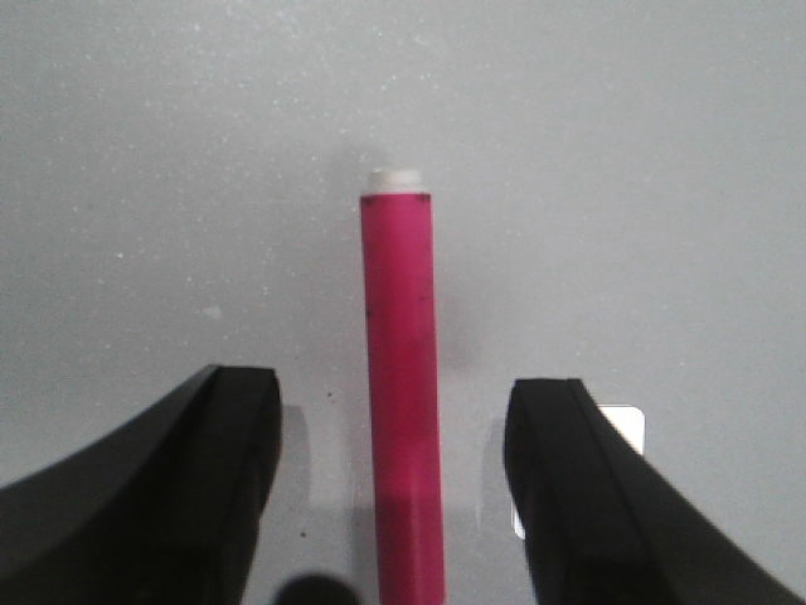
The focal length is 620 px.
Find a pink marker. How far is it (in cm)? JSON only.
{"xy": [396, 204], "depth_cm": 13.0}
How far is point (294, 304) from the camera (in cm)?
14.4
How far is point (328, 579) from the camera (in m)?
0.149
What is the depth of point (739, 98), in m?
0.153
